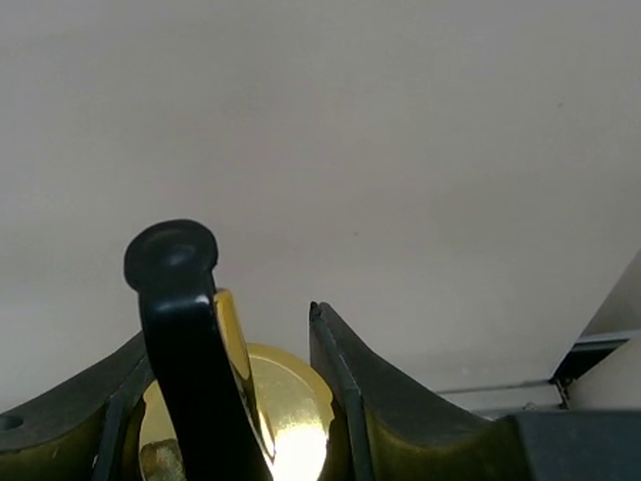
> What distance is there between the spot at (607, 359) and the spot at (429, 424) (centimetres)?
roughly 61.4 cm
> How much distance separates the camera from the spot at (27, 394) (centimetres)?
roughly 53.2 cm
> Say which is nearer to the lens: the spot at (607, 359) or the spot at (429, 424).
the spot at (429, 424)
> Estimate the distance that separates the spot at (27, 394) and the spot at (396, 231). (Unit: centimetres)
roughly 39.7 cm
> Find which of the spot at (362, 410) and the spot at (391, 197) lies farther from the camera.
the spot at (391, 197)
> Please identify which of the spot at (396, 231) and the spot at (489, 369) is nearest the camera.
the spot at (396, 231)
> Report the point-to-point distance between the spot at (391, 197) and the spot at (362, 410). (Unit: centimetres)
roughly 31.6 cm
